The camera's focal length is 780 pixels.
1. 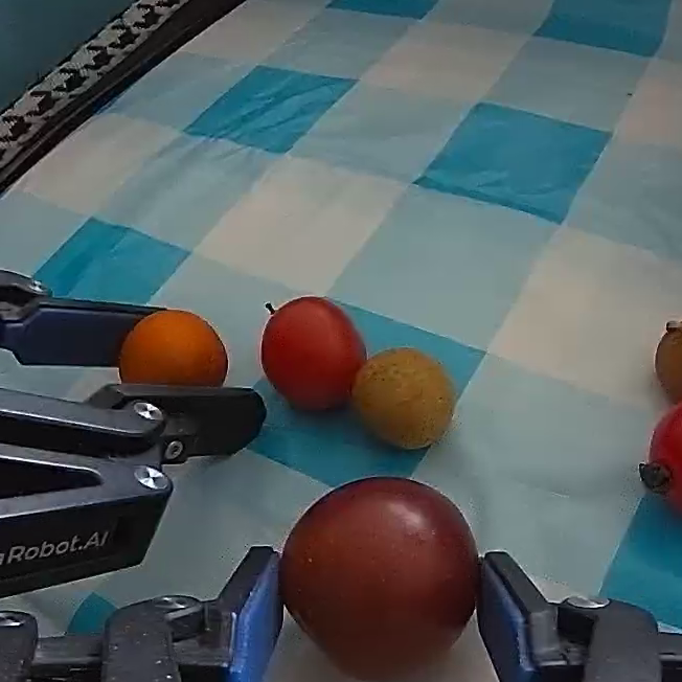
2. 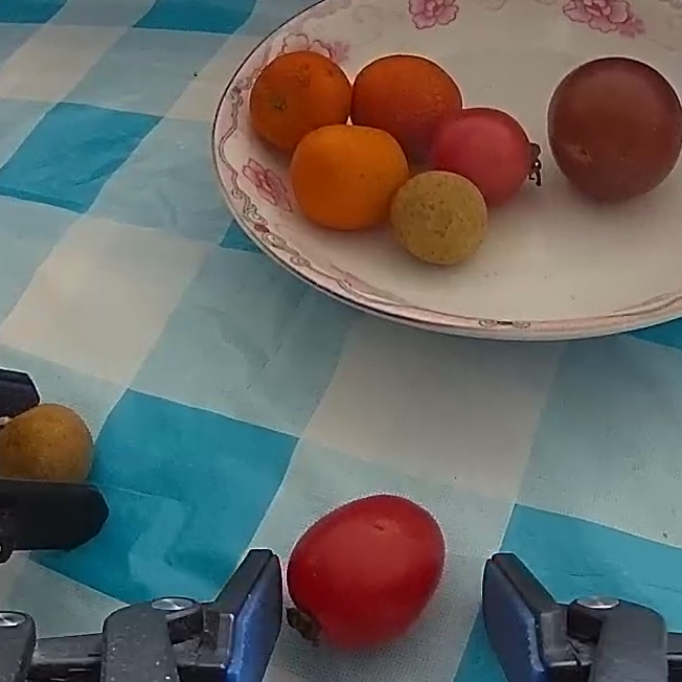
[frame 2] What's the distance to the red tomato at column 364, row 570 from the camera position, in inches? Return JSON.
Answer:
{"value_in": 5.1}
